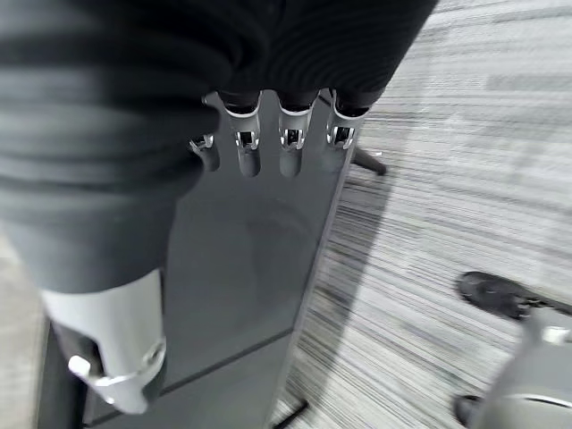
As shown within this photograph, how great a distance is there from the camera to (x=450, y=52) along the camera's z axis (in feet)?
1.973

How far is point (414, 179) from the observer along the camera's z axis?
25.09 inches

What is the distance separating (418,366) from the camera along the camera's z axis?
618mm

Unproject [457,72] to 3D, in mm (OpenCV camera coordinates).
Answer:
(389, -324, 590)

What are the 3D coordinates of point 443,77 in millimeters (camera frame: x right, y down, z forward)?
(372, -324, 608)

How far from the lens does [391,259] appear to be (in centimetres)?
66.3

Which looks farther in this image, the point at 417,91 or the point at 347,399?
the point at 347,399

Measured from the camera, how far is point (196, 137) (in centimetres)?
6.6

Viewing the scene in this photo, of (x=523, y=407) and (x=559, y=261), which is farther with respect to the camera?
(x=559, y=261)

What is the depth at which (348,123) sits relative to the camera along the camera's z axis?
0.458 feet

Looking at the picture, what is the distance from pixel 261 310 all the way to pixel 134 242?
0.375 metres

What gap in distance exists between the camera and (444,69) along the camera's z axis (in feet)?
1.991

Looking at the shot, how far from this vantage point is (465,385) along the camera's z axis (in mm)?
562

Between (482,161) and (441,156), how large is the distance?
7.3 cm

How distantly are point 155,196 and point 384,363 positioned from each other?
2.453ft

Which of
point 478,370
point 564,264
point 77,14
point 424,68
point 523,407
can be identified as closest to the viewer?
point 77,14

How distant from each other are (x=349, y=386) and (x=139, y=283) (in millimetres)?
795

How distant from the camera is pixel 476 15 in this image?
0.569 m

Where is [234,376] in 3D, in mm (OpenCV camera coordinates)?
(-55, 223, 425)

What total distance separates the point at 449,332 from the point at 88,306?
686mm

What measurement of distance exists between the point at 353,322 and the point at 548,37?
27.11 inches

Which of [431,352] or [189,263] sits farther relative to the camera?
[431,352]

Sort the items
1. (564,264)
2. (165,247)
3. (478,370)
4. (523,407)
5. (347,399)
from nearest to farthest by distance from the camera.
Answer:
(165,247) → (523,407) → (564,264) → (478,370) → (347,399)
